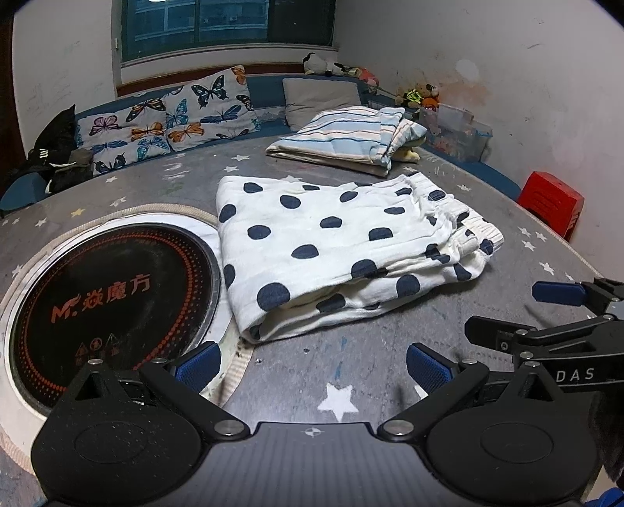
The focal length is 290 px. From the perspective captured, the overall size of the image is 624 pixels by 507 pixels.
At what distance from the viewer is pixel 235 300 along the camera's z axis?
0.619ft

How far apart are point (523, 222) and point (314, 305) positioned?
378 millimetres

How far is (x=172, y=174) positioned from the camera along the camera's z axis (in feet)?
1.285

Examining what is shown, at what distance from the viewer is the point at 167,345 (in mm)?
186

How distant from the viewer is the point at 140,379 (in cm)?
8.1

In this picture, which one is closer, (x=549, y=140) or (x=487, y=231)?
(x=487, y=231)

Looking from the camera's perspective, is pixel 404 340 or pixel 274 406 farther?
pixel 404 340

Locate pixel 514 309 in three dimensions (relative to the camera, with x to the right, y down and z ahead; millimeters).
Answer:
(189, 34, 228)

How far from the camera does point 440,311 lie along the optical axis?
222 mm

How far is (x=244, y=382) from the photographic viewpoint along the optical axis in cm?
16.8

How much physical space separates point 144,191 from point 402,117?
45.0 cm

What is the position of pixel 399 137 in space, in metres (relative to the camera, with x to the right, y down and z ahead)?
(0.136, -0.218, 0.421)

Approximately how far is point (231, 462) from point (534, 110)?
6.250 feet

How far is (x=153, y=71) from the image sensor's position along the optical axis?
5.387ft

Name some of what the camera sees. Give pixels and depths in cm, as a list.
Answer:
- round black cooktop (113, 296): 21.4 cm
- folded garment (343, 249): 21.4 cm
- folded striped blanket (346, 136): 42.2 cm
- grey starred counter (351, 370): 18.0 cm

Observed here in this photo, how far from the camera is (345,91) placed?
1.845 metres

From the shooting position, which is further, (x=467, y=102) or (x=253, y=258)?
(x=467, y=102)

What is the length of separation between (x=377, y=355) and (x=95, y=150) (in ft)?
5.888
